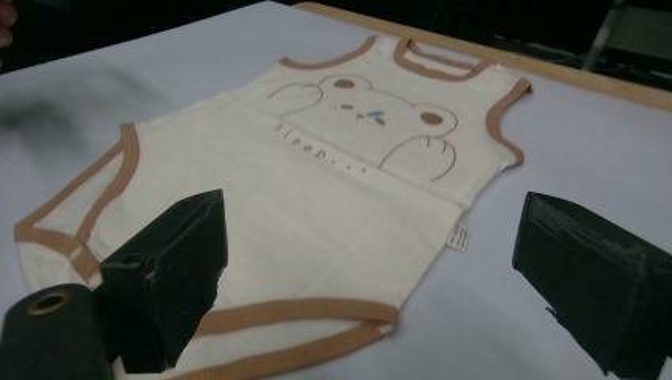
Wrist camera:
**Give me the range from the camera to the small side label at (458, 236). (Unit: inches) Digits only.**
9

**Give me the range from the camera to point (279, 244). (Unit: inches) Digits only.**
9

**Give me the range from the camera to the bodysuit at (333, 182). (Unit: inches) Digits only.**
10

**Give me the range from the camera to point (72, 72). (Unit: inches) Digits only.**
17

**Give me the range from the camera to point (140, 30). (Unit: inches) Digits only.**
22

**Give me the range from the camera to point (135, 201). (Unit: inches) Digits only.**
10

